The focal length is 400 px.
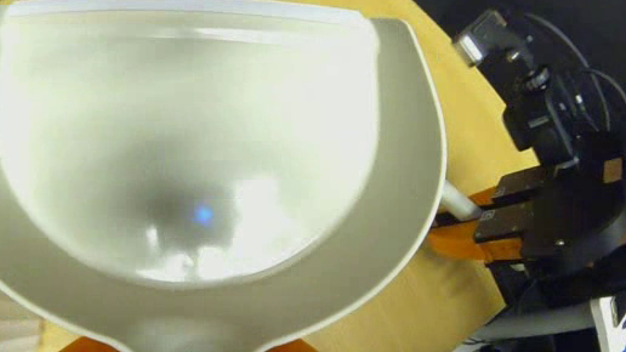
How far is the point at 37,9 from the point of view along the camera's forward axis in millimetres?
116

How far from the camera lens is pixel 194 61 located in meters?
0.149

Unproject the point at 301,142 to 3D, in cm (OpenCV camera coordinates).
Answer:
(-0.5, -1.6, 16.5)

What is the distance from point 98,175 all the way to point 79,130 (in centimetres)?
2.4

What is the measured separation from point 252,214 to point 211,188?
21mm

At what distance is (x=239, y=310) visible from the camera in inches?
4.90

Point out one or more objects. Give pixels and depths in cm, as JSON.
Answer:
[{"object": "white dustpan", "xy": [185, 138], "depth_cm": 15.0}]

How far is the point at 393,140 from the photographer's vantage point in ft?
0.546

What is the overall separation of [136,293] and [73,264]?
2.8 centimetres

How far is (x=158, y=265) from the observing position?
137mm

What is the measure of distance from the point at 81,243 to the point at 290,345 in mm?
90

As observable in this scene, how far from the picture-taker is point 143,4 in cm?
13.2

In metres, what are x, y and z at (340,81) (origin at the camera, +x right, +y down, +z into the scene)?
(0.014, -0.047, 0.171)

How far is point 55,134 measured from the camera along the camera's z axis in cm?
13.0

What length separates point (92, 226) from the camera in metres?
0.130
